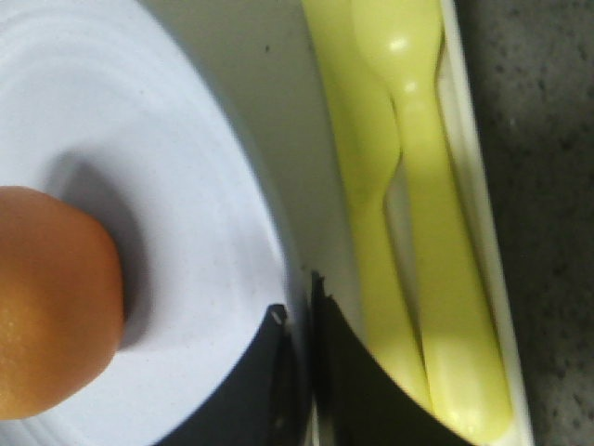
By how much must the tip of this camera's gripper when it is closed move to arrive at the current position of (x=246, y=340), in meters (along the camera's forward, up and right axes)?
(0.023, -0.007, -0.017)

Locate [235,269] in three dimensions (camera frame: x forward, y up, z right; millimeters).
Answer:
(140, -18, -18)

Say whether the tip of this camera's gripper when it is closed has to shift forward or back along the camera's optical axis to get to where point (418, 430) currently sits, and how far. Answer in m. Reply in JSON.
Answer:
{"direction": "back", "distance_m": 0.054}

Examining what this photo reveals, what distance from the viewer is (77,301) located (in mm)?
143

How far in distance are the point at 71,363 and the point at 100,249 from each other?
38 mm

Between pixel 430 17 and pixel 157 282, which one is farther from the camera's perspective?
pixel 157 282

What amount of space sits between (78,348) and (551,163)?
5.83 inches

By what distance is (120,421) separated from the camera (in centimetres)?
17.0

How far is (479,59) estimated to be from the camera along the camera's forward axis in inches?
5.27

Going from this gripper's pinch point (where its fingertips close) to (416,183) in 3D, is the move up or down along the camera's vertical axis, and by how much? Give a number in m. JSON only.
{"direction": "up", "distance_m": 0.041}

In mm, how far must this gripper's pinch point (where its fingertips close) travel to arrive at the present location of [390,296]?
41

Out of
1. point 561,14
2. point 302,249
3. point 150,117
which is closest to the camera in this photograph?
point 561,14

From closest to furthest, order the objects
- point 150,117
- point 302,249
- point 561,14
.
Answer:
1. point 561,14
2. point 150,117
3. point 302,249

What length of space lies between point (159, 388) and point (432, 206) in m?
0.111

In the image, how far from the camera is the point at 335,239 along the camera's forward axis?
0.159m

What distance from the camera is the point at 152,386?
162 millimetres

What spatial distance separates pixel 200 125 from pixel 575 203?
106mm

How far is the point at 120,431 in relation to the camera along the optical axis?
0.171 m

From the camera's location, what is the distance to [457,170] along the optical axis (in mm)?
133

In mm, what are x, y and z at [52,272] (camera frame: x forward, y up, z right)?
(139, -18, -73)

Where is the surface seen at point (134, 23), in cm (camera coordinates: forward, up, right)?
(13.5, 5.5, -4.7)

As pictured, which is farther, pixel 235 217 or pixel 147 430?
pixel 147 430

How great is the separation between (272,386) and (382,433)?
2.1cm

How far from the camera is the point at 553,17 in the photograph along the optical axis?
124mm

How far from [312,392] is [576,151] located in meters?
0.095

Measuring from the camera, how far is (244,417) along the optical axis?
0.068 meters

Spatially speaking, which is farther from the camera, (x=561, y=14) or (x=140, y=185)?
(x=140, y=185)
